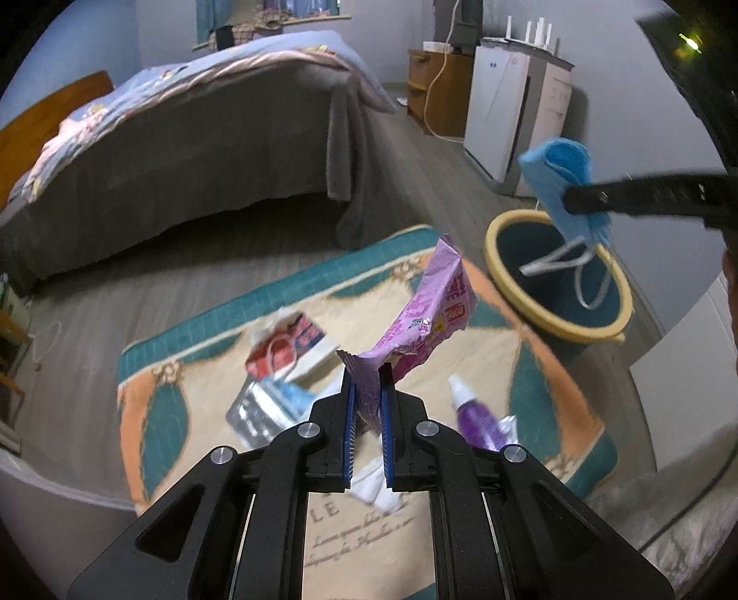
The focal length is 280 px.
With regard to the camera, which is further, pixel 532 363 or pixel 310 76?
pixel 310 76

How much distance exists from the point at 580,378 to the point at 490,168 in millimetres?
827

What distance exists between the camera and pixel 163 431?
0.755 feet

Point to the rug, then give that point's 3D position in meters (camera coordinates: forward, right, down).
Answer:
(194, 383), at (0.268, -0.197, 0.089)

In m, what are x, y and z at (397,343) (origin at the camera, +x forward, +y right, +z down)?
(0.103, 0.010, 0.014)

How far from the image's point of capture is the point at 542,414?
0.238m

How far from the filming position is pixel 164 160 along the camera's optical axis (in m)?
0.510

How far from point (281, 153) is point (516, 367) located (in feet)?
2.019

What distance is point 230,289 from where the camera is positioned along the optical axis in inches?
25.88

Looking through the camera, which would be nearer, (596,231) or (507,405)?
(596,231)

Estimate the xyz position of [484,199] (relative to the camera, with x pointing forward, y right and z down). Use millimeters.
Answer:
(913, 411, -378)

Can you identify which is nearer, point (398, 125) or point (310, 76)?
point (310, 76)

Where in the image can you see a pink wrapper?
[429,305]

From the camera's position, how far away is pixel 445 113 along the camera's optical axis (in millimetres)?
1207

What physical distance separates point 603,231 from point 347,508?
0.291 m

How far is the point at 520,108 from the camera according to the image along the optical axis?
2.177 feet

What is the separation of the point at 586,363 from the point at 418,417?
66.7 cm

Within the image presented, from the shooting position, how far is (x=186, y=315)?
23.90 inches

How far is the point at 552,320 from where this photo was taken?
10.87 inches
